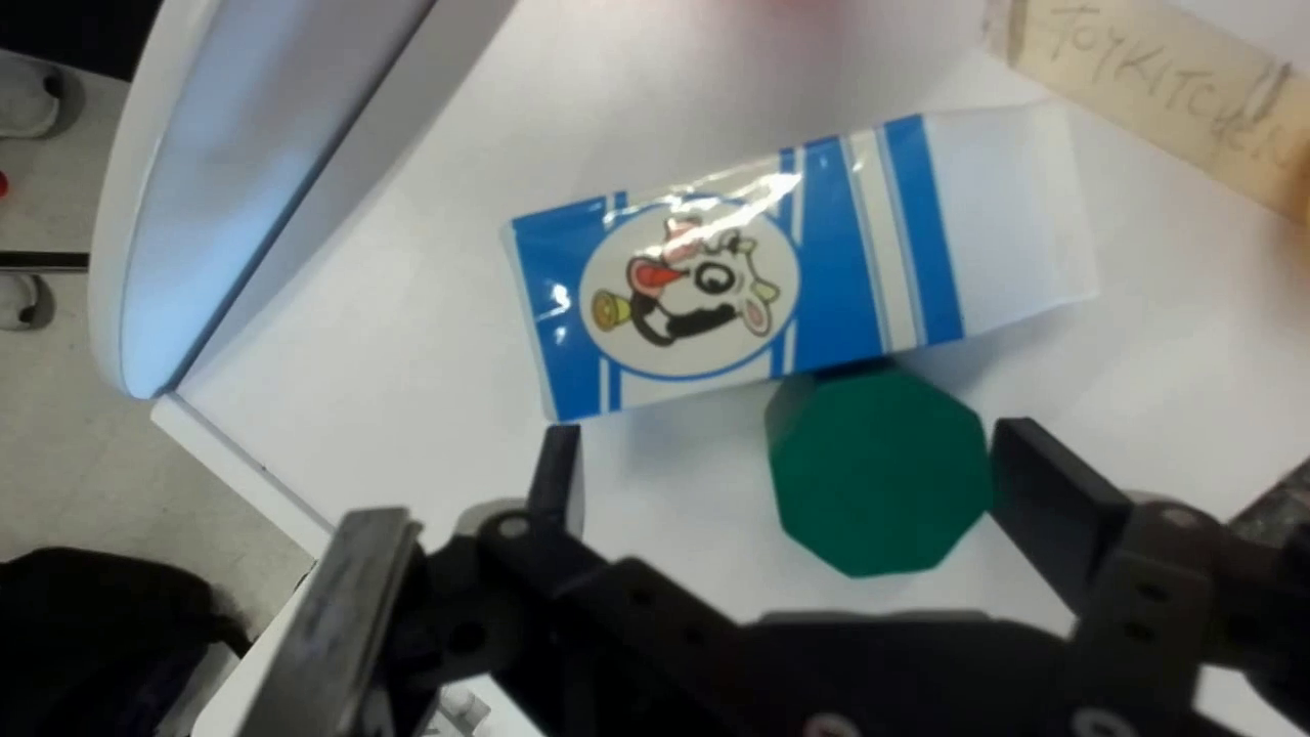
The width across the green block works out to 3.8 cm.
Looking through the camera, the green block is about 13.4 cm away.
